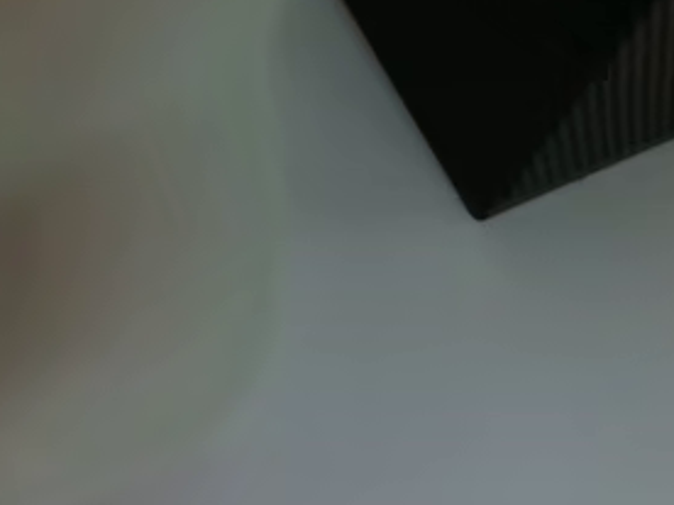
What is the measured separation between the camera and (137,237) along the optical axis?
0.25 m

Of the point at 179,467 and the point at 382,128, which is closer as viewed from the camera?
the point at 179,467

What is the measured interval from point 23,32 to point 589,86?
95 mm

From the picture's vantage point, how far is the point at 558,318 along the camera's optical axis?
0.27m

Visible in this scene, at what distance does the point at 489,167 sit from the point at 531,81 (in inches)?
0.94

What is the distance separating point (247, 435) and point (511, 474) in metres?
0.04

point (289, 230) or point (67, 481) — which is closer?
point (67, 481)

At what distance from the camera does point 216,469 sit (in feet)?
0.78

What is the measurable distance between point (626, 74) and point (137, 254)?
8.5 cm

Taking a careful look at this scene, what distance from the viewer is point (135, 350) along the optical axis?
0.24m

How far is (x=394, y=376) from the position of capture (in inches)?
9.90

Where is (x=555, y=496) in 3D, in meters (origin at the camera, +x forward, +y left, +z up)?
(0.250, -0.037, -0.041)

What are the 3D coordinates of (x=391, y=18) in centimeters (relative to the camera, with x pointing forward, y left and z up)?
(26.5, -1.0, 4.2)

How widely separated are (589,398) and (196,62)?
0.09 meters

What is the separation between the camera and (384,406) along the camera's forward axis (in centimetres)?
24.9

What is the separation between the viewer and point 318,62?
0.27m

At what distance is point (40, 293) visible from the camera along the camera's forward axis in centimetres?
24.0

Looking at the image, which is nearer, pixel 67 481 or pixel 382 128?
pixel 67 481

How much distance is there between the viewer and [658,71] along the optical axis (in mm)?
234

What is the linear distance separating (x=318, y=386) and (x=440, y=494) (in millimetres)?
27

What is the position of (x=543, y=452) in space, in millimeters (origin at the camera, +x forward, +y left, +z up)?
(253, -35, -34)
